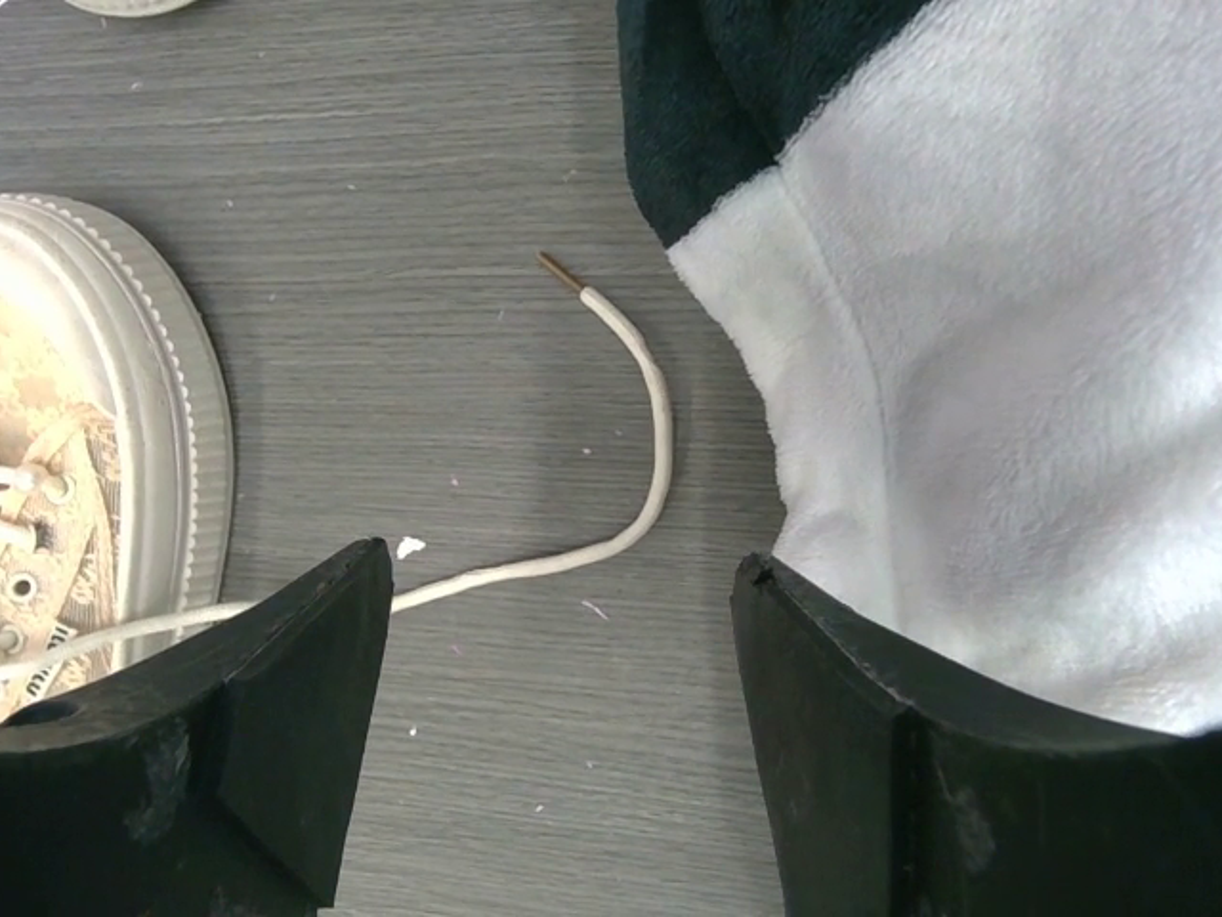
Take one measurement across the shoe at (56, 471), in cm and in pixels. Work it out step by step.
Real size ≈ 13.4 cm
Endpoints: (49, 645), (69, 201)
Apparent size = √((69 − 49)² + (645 − 201)²) = 444 px
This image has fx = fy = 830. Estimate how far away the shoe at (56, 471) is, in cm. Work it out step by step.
Depth = focal length × real size ÷ apparent size = 830 × 13.4 ÷ 444 = 25.0 cm
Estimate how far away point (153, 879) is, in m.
0.068
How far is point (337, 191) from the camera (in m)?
0.270
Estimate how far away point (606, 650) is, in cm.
26.5
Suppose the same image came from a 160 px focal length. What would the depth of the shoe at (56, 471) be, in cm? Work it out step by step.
Depth = focal length × real size ÷ apparent size = 160 × 13.4 ÷ 444 = 4.8 cm
